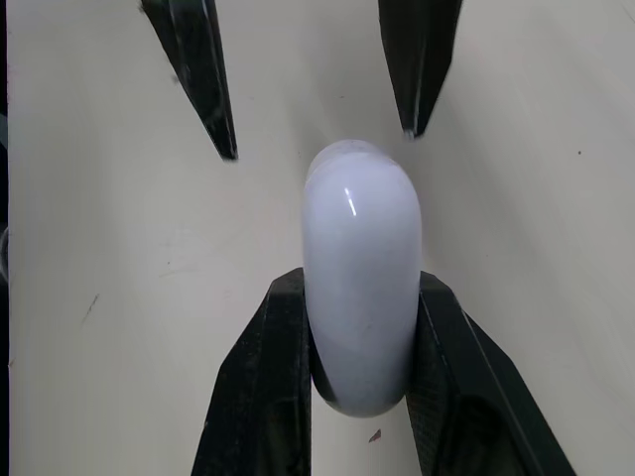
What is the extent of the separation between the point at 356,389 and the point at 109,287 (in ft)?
0.541

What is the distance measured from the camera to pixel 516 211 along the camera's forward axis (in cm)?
19.3

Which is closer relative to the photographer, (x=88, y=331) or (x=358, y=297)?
(x=358, y=297)

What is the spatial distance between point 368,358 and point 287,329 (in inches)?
0.58

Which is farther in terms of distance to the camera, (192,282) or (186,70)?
(192,282)

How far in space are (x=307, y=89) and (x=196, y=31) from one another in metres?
0.149

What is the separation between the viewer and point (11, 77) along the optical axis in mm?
236

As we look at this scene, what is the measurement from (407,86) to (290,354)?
65 millimetres

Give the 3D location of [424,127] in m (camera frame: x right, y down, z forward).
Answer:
(0.025, -0.027, 0.092)

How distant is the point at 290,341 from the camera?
62mm

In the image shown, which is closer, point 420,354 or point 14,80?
point 420,354

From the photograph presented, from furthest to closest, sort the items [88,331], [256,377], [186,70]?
1. [88,331]
2. [186,70]
3. [256,377]

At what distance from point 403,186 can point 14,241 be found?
0.729 ft

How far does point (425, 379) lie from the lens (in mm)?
65

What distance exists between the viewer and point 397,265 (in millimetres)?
63

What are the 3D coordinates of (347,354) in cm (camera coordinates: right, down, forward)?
(0.5, 2.0, 6.6)

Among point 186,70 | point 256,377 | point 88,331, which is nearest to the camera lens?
point 256,377

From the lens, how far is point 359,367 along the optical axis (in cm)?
6.7

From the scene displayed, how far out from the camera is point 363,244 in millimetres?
61

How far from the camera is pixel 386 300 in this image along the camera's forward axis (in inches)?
2.51

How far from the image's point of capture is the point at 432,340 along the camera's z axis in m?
0.063

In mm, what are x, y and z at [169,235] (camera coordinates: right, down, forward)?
(-77, -3, 198)
